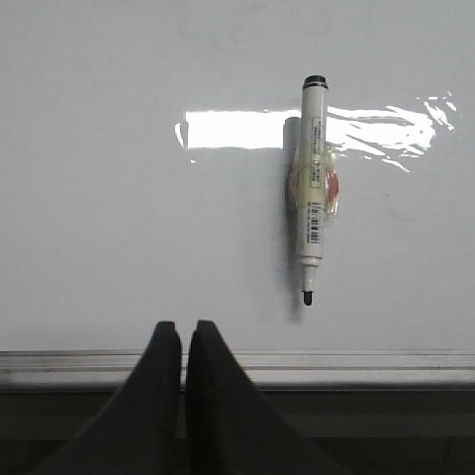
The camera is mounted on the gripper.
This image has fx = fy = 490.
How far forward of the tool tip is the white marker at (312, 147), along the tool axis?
about 19.0 centimeters
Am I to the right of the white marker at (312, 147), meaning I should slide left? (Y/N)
N
